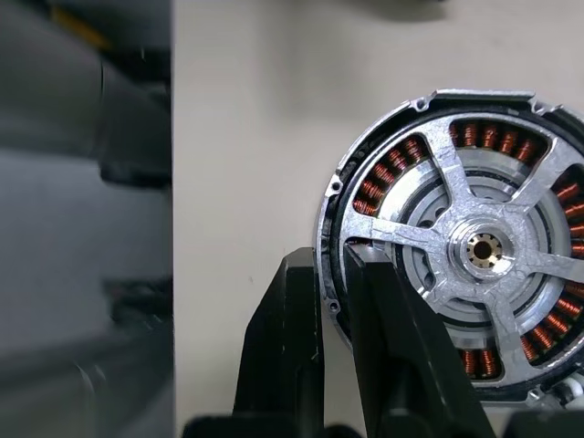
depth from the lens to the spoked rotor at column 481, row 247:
0.104 m
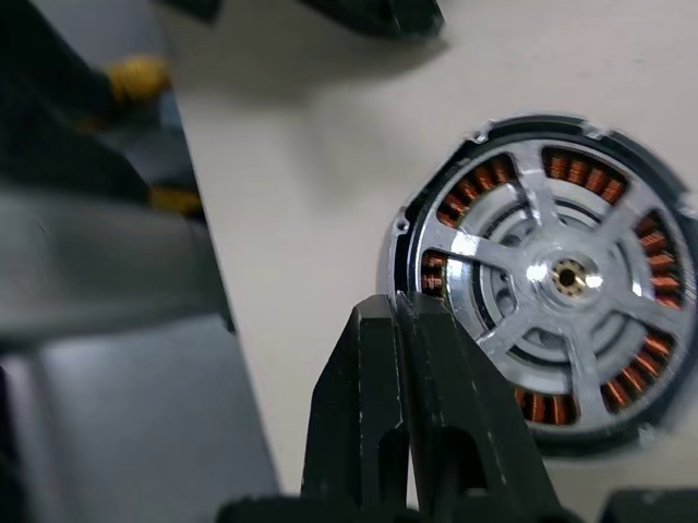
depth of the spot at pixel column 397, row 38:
0.164 m
